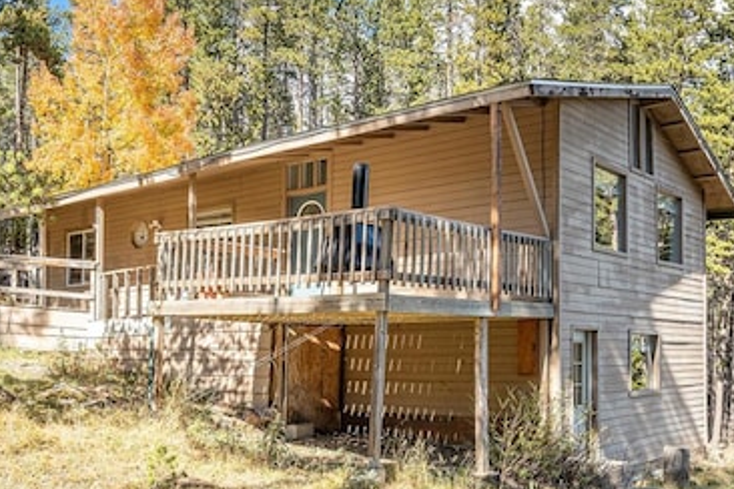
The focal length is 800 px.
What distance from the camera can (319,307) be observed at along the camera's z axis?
10295mm

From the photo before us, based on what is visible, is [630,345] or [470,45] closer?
[630,345]

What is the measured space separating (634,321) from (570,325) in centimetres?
293

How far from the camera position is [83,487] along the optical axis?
8.24m

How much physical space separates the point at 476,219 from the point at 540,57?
21210 mm

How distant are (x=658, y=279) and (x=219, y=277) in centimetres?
945

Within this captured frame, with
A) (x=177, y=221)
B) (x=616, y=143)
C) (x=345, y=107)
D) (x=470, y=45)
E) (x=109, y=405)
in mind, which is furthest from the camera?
(x=345, y=107)

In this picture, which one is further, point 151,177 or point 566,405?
point 151,177

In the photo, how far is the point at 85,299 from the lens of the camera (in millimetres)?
19040

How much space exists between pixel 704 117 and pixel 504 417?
55.9 feet

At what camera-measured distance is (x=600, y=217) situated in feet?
50.7

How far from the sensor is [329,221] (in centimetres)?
1050

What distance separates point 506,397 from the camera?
44.6 ft

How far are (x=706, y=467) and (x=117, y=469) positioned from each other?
12879mm

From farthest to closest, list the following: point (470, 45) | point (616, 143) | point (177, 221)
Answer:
point (470, 45) → point (177, 221) → point (616, 143)

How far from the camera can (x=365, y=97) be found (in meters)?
37.2

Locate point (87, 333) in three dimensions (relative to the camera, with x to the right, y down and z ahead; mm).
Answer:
(-6402, 2039, 17913)

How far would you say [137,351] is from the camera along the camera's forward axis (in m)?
16.2

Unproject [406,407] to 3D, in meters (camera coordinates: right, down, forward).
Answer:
(0.70, 3.00, 14.75)

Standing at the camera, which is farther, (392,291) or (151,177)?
(151,177)

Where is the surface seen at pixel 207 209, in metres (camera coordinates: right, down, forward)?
(-3.71, -0.81, 18.41)

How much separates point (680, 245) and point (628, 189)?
9.92ft

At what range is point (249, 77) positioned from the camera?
32648 mm
